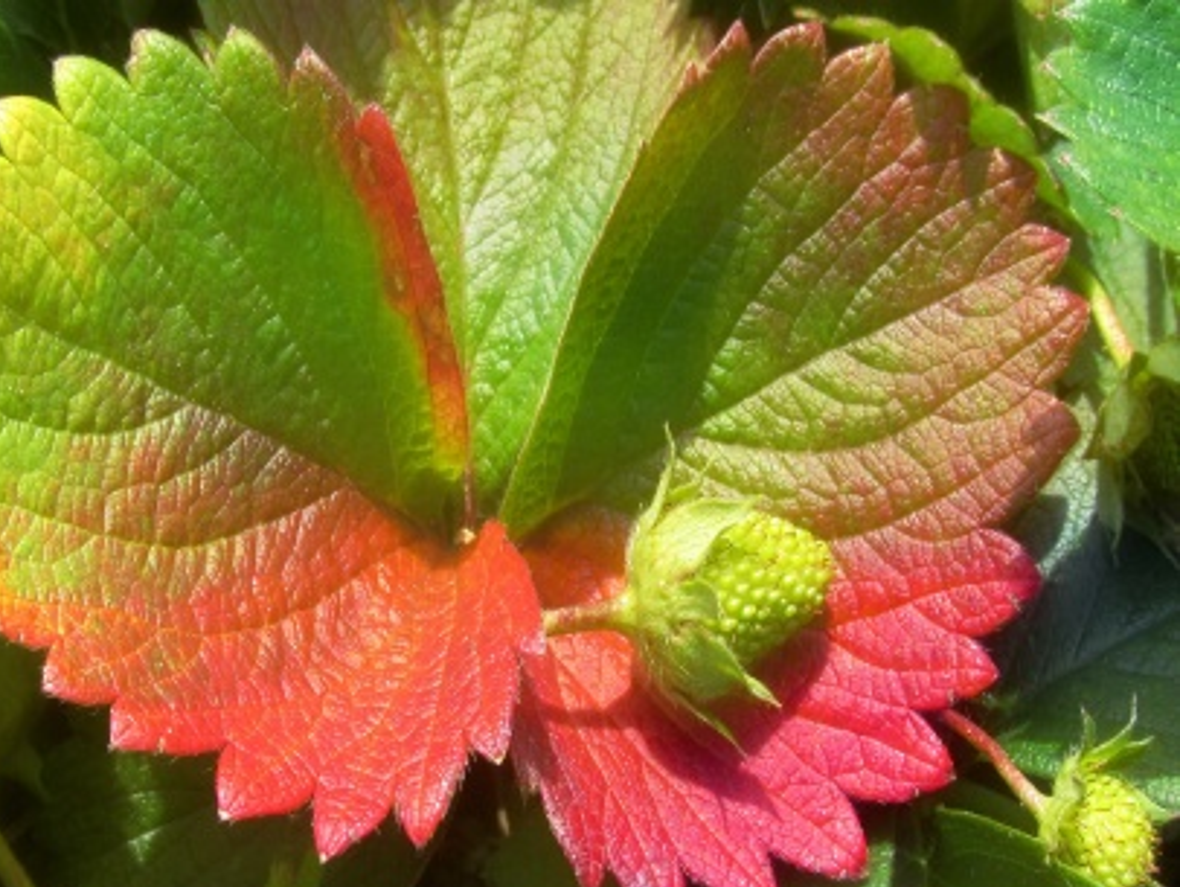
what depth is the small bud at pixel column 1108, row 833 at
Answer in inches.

About 9.7 in.

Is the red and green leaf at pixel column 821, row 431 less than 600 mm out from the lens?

Yes.

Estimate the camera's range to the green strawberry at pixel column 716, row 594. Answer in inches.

About 9.2 in.

